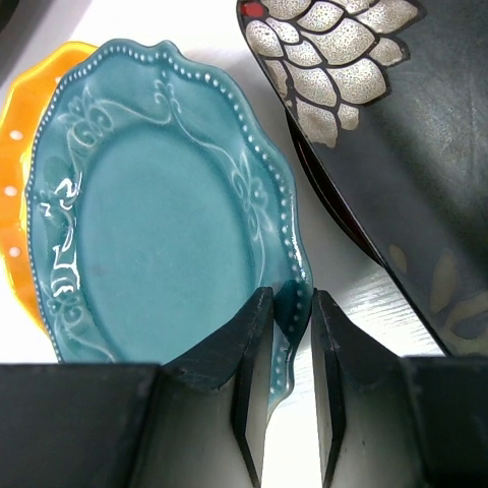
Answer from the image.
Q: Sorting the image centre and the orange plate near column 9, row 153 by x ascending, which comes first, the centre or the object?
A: the object
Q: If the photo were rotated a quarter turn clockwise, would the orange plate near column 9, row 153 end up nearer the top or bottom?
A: top
